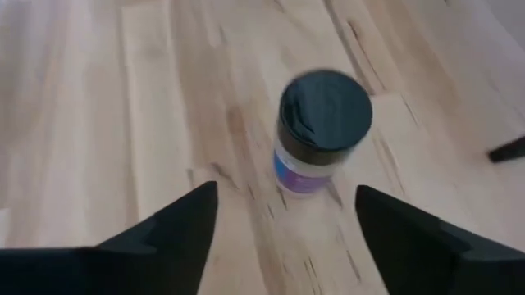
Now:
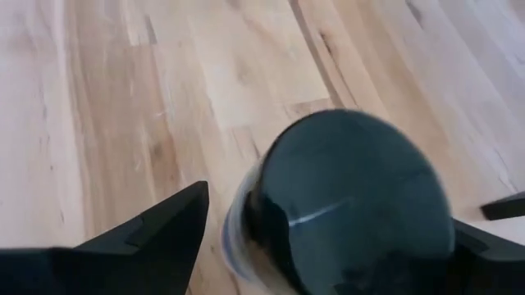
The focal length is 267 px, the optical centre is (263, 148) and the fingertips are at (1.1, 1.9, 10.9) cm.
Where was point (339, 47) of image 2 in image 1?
[362, 29]
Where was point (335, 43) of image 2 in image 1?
[360, 27]
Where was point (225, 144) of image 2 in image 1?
[271, 104]
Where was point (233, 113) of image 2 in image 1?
[278, 84]
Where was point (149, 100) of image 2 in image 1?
[224, 81]
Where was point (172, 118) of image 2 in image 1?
[238, 91]
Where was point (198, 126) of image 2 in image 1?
[254, 95]
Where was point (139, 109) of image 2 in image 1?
[218, 87]
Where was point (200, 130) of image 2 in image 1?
[256, 97]
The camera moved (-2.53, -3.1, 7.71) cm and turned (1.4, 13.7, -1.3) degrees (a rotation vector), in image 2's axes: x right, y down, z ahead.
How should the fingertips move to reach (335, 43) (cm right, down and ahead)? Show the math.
In image 1: (360, 27)
Lens distortion: small
Corrected for the turn = (360, 27) rotated by (-1.4, -13.7, 1.3) degrees = (294, 43)
Shift in x = 294 − 335 = -41 px
Pixels from centre = 294 − 263 = 31 px
Depth = (focal length × move right − pixels from centre × move ahead) / shift = (267 × (-2.53) − 31 × 7.71) / (-41) = (-675.51 − 239.01) / (-41) = -914.52 / (-41) = 22.3 cm
Right of the camera = (x − centre x) × depth / focal length = (335 − 263) × 22.3 / 267 = 6.0 cm
Down from the camera = (y − centre y) × depth / focal length = (43 − 148) × 22.3 / 267 = -8.8 cm
From the fingertips = (right, down, depth) − fingertips = (6.0, -8.8, 22.3) − (1.1, 1.9, 10.9) = (4.9, -10.7, 11.4) cm
Would the fingertips close on that exact spot? no
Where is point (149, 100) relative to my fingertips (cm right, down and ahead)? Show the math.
In image 1: (224, 81)
Lens distortion: small
Corrected for the turn = (224, 81) rotated by (-1.4, -13.7, 1.3) degrees = (157, 82)
Shift in y = 82 − 100 = -18 px
Pixels from centre = 82 − 148 = -66 px
Depth = (focal length × move down − pixels from centre × move ahead) / shift = (267 × (-3.1) − (-66) × 7.71) / (-18) = (-827.7 − (-508.86)) / (-18) = -318.84 / (-18) = 17.7 cm
Right of the camera = (x − centre x) × depth / focal length = (149 − 263) × 17.7 / 267 = -7.6 cm
Down from the camera = (y − centre y) × depth / focal length = (100 − 148) × 17.7 / 267 = -3.2 cm
From the fingertips = (right, down, depth) − fingertips = (-7.6, -3.2, 17.7) − (1.1, 1.9, 10.9) = (-8.7, -5.1, 6.8) cm
Would the fingertips close on that exact spot? no
